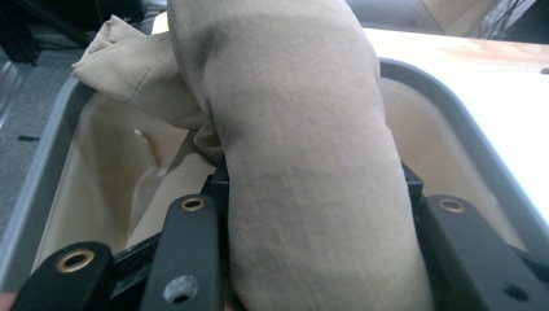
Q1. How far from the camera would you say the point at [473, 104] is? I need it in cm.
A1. 30.5cm

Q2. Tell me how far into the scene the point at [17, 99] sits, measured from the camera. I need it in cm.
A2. 101.3cm

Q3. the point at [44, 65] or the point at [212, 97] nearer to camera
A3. The point at [212, 97]

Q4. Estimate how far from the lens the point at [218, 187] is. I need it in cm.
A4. 7.9cm

